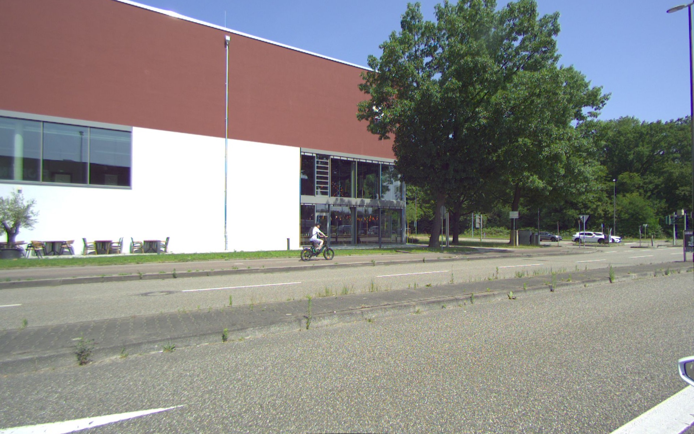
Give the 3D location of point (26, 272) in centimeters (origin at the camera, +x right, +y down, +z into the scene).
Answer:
(-964, 152, 1063)

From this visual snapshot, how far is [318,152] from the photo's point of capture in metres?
27.5

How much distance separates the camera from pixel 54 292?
817 cm

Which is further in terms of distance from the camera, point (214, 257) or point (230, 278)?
point (214, 257)

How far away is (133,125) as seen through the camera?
21088mm

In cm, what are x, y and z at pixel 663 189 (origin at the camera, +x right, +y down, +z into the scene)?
(5762, -532, 6544)

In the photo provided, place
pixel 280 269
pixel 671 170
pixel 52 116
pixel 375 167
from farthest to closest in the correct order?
1. pixel 671 170
2. pixel 375 167
3. pixel 52 116
4. pixel 280 269

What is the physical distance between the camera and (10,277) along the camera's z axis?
9.89m

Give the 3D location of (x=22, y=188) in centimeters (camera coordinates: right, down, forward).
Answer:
(-1705, -157, 1858)

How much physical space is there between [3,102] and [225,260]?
1517cm

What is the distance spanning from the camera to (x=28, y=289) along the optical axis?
8.96 meters

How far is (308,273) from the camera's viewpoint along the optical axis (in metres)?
11.9

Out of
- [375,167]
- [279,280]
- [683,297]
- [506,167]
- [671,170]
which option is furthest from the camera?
[671,170]

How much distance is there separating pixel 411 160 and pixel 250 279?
16.9m

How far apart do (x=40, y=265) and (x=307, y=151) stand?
57.8 ft

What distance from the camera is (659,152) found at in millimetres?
72450

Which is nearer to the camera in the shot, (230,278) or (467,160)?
(230,278)

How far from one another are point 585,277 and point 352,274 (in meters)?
6.19

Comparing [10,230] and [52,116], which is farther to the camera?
[52,116]

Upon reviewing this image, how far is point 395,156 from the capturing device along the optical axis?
27.4 m

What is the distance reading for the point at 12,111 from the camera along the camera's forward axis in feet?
60.1

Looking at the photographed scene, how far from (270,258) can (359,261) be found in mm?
3892

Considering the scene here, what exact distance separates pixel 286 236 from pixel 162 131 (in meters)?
9.79
